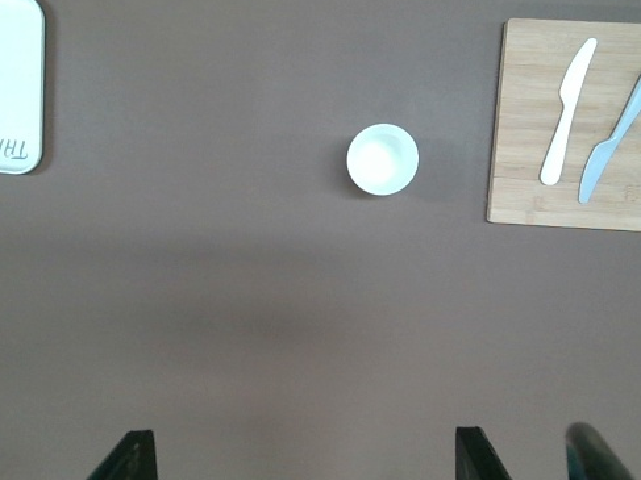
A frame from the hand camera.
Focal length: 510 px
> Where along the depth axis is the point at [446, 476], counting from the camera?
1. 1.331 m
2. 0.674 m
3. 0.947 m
2
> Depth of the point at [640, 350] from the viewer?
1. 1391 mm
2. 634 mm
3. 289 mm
2
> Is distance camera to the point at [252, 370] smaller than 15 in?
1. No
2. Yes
1
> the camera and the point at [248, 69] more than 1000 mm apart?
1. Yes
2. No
2
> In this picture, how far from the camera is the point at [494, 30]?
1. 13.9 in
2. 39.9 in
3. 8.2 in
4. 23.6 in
4
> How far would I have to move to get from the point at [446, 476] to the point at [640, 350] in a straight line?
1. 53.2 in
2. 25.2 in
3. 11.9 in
3
